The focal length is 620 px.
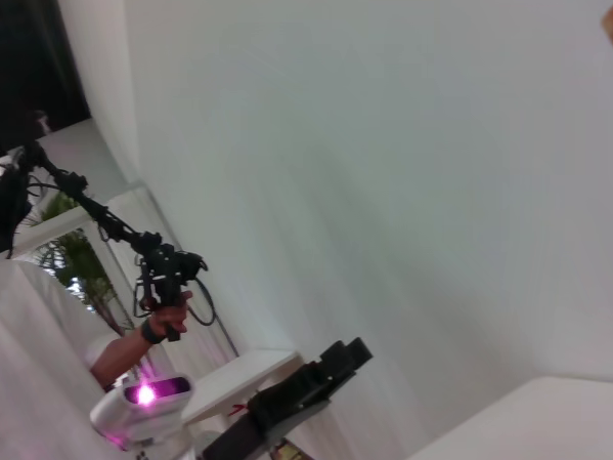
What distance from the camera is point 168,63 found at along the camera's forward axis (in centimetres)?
167.3

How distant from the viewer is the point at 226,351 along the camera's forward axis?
3078 millimetres

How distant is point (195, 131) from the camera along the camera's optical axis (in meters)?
1.747

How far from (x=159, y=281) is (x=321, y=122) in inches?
21.53

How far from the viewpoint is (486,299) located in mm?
821

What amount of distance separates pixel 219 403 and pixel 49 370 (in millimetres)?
668

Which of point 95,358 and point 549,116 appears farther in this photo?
point 95,358

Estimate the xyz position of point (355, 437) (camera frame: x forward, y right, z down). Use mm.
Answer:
(1710, 135, 570)

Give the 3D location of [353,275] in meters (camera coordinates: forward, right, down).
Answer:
(1.195, 0.091, 0.087)

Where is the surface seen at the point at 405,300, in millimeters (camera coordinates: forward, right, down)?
(1037, 166, 118)

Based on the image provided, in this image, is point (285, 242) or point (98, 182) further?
point (98, 182)

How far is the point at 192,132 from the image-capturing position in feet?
5.846

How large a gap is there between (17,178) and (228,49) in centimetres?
51.8

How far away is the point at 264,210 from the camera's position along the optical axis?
151.1 cm

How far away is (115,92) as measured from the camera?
262.9cm

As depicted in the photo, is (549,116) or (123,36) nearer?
(549,116)

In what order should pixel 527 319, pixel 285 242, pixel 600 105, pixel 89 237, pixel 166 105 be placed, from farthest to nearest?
pixel 89 237
pixel 166 105
pixel 285 242
pixel 527 319
pixel 600 105

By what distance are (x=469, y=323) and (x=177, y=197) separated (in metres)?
1.760

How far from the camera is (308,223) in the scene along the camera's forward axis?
128.7 centimetres

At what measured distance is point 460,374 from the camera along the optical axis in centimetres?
98.4

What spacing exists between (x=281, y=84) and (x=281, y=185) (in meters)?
0.285

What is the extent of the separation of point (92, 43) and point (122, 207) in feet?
3.972

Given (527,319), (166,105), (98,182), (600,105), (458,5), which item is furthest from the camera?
(98,182)
